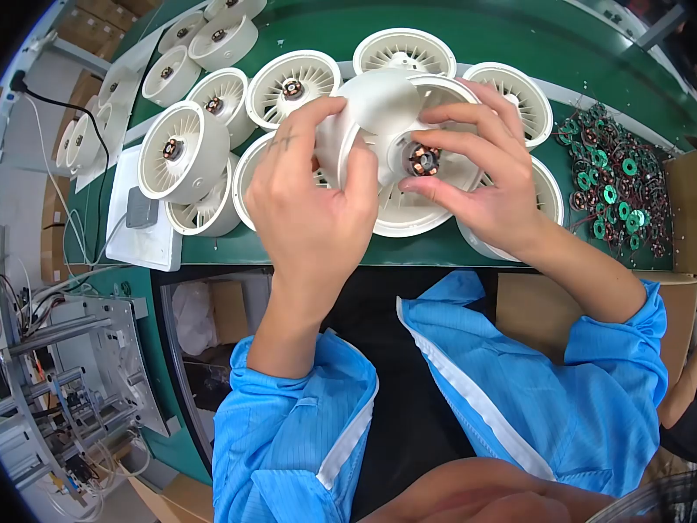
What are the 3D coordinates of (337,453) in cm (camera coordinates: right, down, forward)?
(-1.2, 15.6, 17.6)

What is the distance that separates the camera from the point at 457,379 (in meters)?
0.206

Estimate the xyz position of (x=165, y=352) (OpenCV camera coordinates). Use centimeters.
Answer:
(-39.4, 18.8, 44.7)

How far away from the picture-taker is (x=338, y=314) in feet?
1.760

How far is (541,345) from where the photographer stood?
13.17 inches

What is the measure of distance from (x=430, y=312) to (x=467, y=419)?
0.191 m

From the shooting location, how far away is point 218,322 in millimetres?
972

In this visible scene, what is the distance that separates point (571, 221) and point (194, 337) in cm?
110.0

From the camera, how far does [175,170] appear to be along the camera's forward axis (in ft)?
0.990

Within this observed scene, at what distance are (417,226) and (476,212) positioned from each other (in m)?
0.059

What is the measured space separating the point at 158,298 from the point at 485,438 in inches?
22.98

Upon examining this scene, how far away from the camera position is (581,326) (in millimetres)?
229

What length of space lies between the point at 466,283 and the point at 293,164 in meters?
0.418

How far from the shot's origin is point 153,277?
1.442ft

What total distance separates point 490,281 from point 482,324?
0.188m

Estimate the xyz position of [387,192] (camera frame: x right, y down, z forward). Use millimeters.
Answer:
(36, -65, 242)

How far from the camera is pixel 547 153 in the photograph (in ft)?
1.002

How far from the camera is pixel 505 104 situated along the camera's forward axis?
0.164 metres
